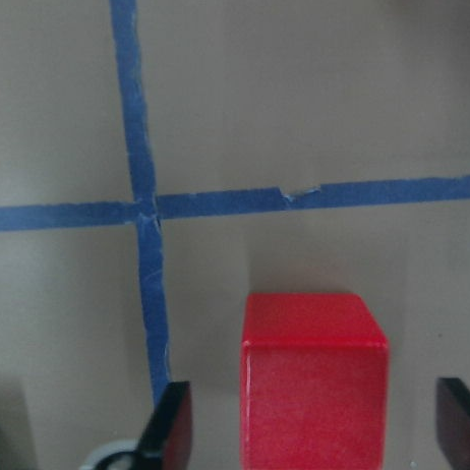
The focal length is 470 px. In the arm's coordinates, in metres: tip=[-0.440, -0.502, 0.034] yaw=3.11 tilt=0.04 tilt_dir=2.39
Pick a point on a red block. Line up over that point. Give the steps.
Red block: at (315, 348)
Going straight down, the gripper lands at: (310, 396)
Offset right in the image ≈ 0.002 m
Offset up in the image ≈ 0.018 m
Image right, in the arm's axes = (cos(yaw), sin(yaw)) = (cos(3.11), sin(3.11)) = (-1.000, 0.032)
Image up, in the arm's axes = (-sin(yaw), cos(yaw)) = (-0.032, -1.000)
Move = offset right × image right + offset up × image up = 0.002 × (-1.000, 0.032) + 0.018 × (-0.032, -1.000) = (-0.003, -0.018) m
New position = tip + move = (-0.440, -0.502) + (-0.003, -0.018) = (-0.443, -0.520) m
Length of the move = √((-0.003)² + (-0.018)²) = 0.018 m
Already lined up (within 0.02 m)? 0.018 < 0.02, so yes
